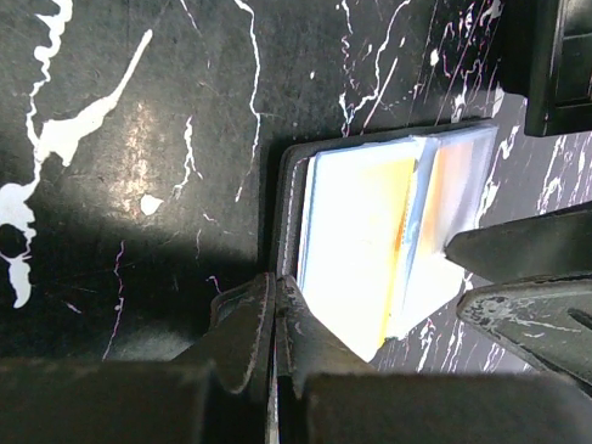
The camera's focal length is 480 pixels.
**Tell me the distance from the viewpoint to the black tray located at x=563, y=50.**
roughly 20.4cm

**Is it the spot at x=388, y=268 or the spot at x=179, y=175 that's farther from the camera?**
the spot at x=388, y=268

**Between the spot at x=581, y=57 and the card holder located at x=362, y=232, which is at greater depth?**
the spot at x=581, y=57

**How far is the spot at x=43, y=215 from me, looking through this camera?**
roughly 9.5cm

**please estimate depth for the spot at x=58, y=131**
roughly 9.3cm

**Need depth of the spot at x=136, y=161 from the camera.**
roughly 10.8cm

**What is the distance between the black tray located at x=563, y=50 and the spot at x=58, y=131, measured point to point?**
roughly 20.3cm

